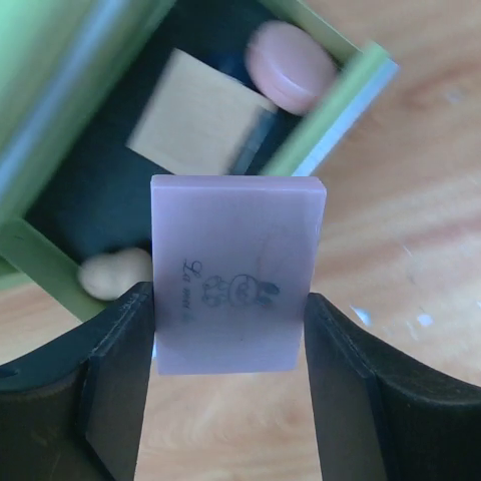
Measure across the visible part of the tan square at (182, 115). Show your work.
True span ≈ 6.3 cm
Endpoints: (151, 98), (241, 147)
Span in pixels = √((241 - 151)² + (147 - 98)²) = 102 px
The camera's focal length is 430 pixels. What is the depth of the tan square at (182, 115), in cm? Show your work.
Distance = focal length · true span / span in pixels = 430 · 6.3 / 102 = 26.6 cm
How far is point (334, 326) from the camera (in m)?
0.109
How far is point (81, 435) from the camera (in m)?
0.075
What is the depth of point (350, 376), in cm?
9.0
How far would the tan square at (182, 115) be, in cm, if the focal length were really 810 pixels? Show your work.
Distance = focal length · true span / span in pixels = 810 · 6.3 / 102 = 50.0 cm
